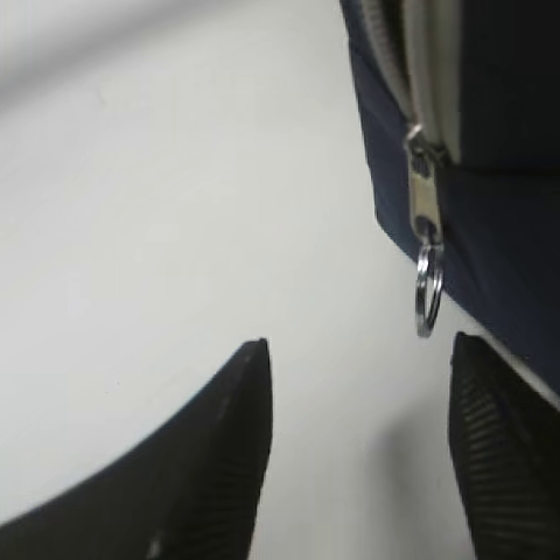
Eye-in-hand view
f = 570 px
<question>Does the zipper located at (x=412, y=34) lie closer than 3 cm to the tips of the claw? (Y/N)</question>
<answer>N.</answer>
